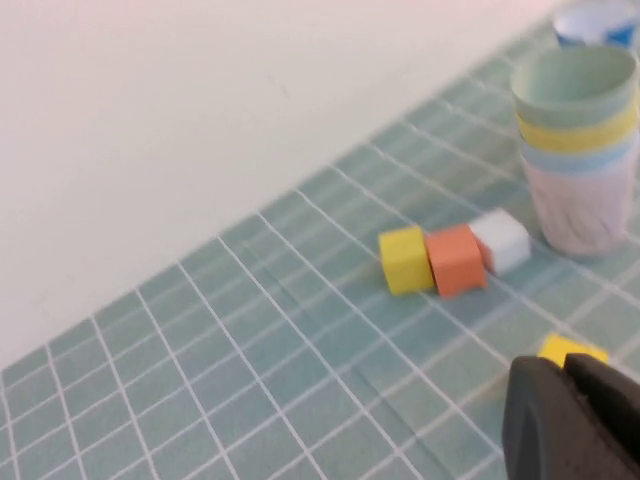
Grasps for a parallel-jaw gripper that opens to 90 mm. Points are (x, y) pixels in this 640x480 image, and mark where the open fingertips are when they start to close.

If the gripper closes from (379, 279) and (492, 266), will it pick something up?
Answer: Yes

